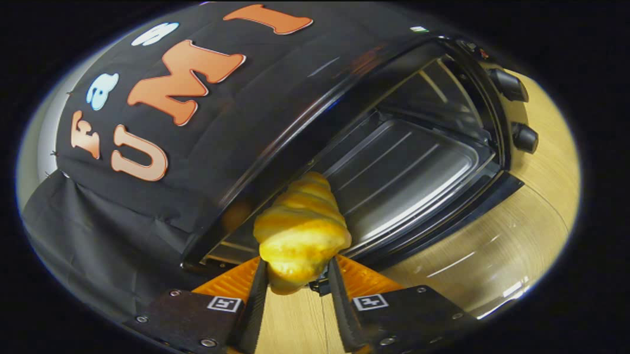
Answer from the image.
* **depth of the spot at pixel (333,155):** 0.38 m
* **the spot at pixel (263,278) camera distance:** 0.10 m
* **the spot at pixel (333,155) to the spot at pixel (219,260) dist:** 0.29 m
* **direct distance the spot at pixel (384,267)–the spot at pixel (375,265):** 0.01 m
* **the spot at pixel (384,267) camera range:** 0.21 m
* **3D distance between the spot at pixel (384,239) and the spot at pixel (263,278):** 0.15 m
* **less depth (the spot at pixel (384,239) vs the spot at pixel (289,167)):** The spot at pixel (289,167)
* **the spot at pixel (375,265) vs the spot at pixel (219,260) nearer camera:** The spot at pixel (219,260)
